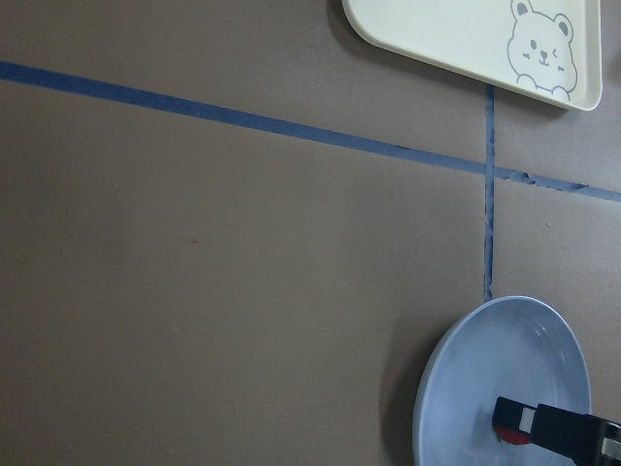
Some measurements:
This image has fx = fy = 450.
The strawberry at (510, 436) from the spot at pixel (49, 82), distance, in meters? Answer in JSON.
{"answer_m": 0.407}
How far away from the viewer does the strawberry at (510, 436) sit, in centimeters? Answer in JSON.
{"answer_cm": 36.2}
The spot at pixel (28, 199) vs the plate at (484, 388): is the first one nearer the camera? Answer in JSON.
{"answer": true}
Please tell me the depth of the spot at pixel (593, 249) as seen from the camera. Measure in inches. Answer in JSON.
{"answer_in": 18.1}
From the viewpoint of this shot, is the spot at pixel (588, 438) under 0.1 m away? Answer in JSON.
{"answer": false}
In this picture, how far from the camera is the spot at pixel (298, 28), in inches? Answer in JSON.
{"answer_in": 12.5}
